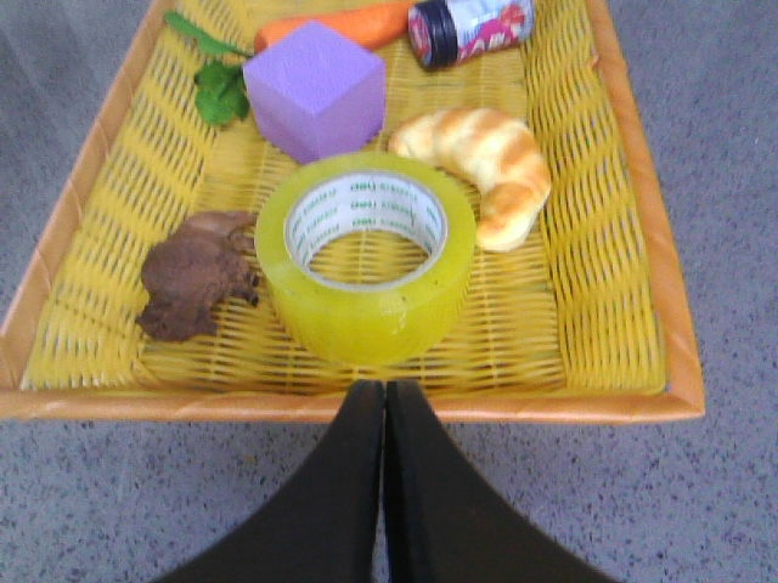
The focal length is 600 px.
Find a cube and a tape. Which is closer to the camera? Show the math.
Cube: pixel (317, 88), depth ≈ 34.1 cm
Tape: pixel (384, 322), depth ≈ 26.9 cm
Comparison: 26.9 < 34.1
Closer: tape
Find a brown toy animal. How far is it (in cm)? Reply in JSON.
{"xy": [198, 267], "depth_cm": 30.2}
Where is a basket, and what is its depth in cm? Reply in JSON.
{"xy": [574, 333], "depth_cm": 29.7}
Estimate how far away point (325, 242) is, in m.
0.336
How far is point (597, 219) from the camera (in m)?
0.309
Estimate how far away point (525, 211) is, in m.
0.329
